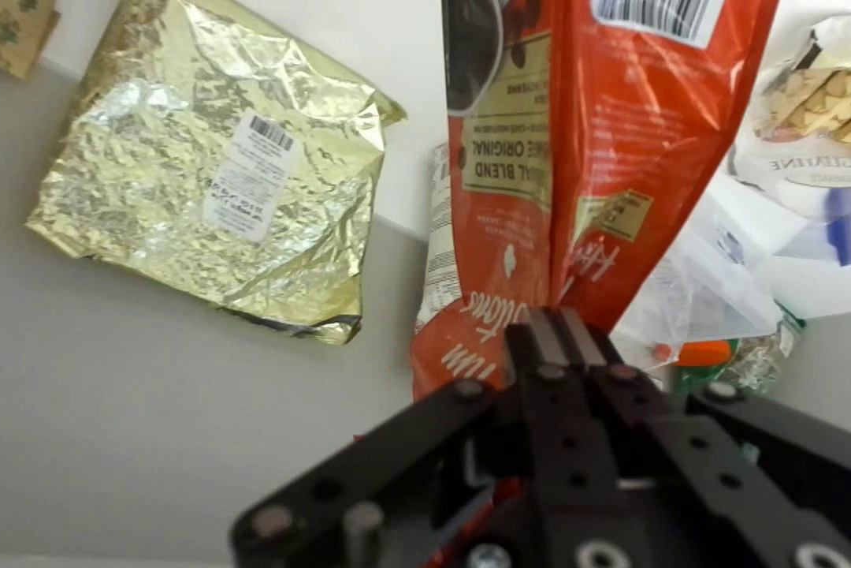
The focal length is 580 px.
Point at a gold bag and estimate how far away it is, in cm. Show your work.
Position in the image: (165, 170)
Endpoints: (75, 100), (373, 208)
Apparent size = √((373 - 75)² + (208 - 100)²) = 317 px
True size ≈ 26.4 cm
Depth = focal length × true size / apparent size = 580 × 26.4 / 317 = 48.3 cm
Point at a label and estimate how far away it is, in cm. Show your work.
Position in the image: (249, 178)
Endpoints: (229, 231), (273, 121)
Apparent size = √((273 - 229)² + (231 - 121)²) = 118 px
True size ≈ 11.0 cm
Depth = focal length × true size / apparent size = 580 × 11.0 / 118 = 54.1 cm
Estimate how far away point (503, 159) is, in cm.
17.3
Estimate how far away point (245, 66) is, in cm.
50.8
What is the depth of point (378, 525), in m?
0.085
